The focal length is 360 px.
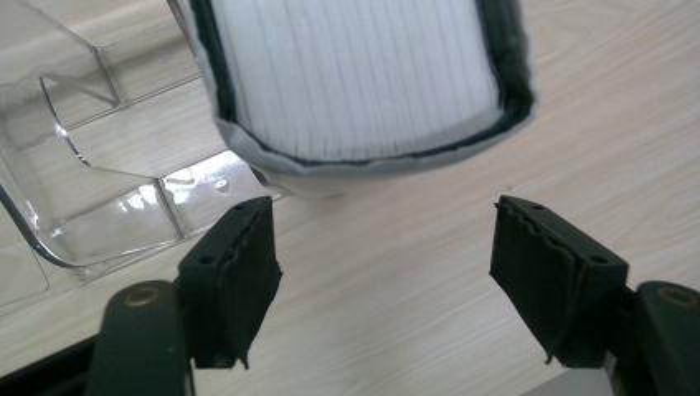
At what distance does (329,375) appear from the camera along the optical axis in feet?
0.851

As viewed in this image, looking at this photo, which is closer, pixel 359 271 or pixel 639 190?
pixel 359 271

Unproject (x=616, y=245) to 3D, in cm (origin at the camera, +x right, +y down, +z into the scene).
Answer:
(21.1, 3.7, 28.2)

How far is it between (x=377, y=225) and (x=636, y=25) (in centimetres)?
25.9

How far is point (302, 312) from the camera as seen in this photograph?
25.6cm

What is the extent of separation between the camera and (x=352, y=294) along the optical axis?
0.854 ft

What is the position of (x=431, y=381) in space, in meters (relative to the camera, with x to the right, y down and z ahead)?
(0.061, 0.138, 0.267)

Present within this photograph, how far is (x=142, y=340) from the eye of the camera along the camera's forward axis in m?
0.054

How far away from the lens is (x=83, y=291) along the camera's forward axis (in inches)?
9.37

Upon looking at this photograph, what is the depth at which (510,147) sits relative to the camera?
27.0 centimetres

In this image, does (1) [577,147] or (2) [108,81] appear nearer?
(2) [108,81]

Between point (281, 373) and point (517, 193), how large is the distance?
0.219m

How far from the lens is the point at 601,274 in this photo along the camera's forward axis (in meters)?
0.067

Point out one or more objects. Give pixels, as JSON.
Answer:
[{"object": "clear plastic holder", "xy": [91, 190]}, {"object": "filter block", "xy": [355, 78]}]

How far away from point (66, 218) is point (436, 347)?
274mm

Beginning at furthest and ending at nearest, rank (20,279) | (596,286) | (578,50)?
1. (578,50)
2. (20,279)
3. (596,286)

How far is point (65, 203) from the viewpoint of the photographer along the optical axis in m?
0.237

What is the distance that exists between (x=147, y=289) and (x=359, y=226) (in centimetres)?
19.9
